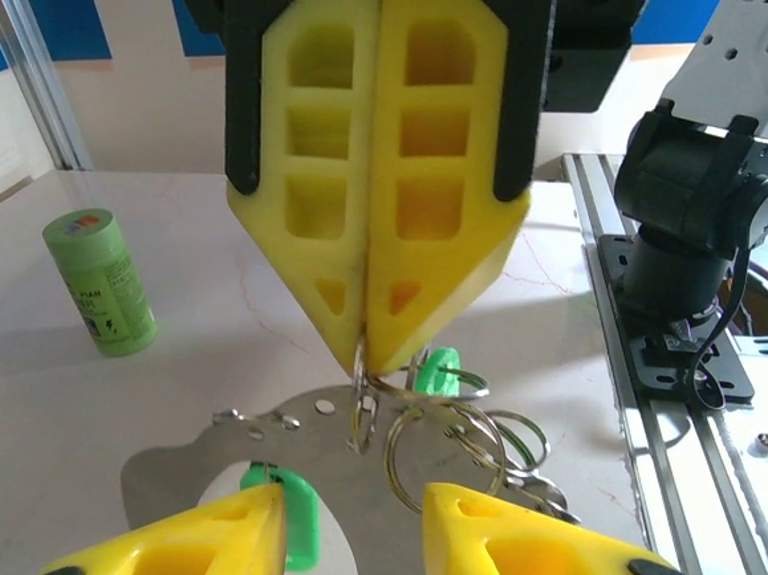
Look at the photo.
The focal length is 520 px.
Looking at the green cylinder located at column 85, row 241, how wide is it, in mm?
50 millimetres
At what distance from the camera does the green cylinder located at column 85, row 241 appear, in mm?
354 millimetres
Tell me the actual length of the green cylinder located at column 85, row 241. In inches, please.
4.5 inches
